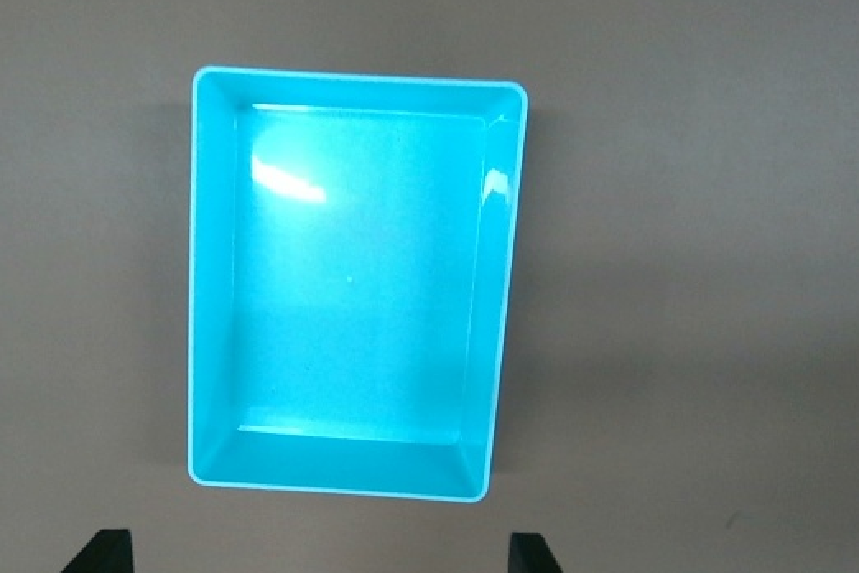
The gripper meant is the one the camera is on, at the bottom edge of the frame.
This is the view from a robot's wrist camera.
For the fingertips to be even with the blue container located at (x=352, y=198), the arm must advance 0.416 metres.
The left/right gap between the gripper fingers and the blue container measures 0.003 metres right.
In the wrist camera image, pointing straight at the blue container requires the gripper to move up.
